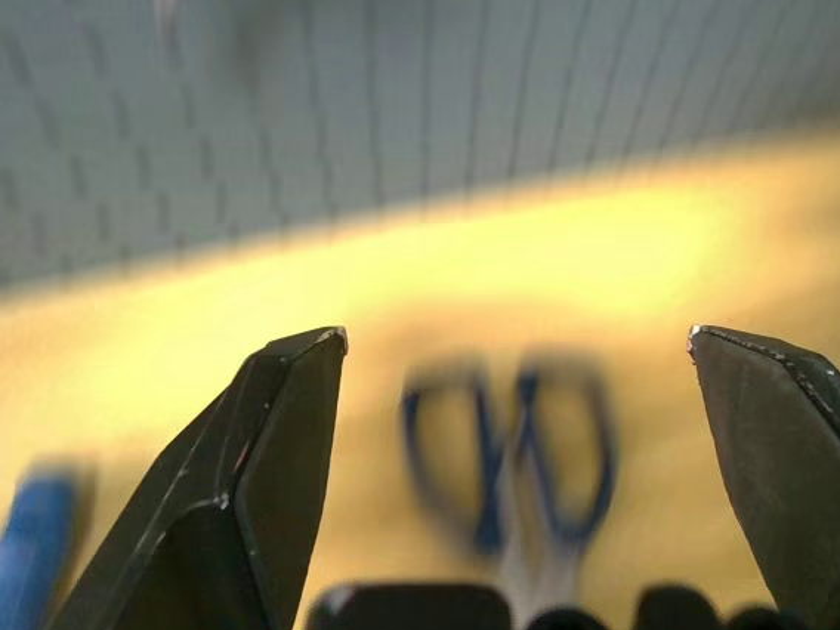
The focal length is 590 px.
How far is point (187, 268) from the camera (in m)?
0.266
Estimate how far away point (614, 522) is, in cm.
20.8
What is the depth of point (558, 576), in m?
0.196
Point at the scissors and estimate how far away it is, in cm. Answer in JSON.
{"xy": [534, 590], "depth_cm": 19.3}
